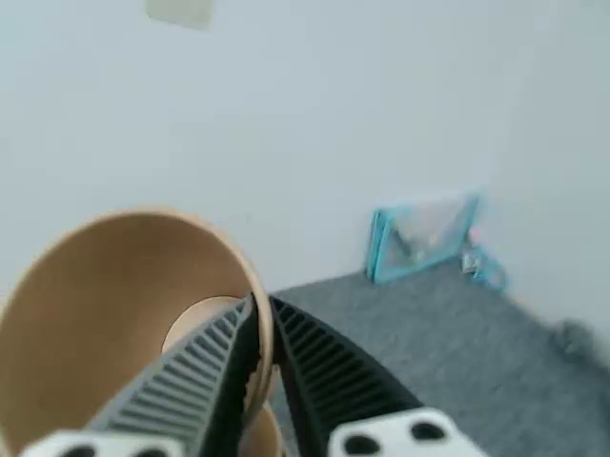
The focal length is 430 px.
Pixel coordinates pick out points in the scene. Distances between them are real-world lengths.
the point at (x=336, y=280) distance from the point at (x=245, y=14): 284 mm
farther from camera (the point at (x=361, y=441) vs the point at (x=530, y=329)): The point at (x=530, y=329)
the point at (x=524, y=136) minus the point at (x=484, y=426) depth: 191 mm
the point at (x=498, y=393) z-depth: 434 mm
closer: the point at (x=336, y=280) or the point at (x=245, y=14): The point at (x=245, y=14)
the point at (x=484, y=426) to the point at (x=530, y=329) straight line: 155 mm
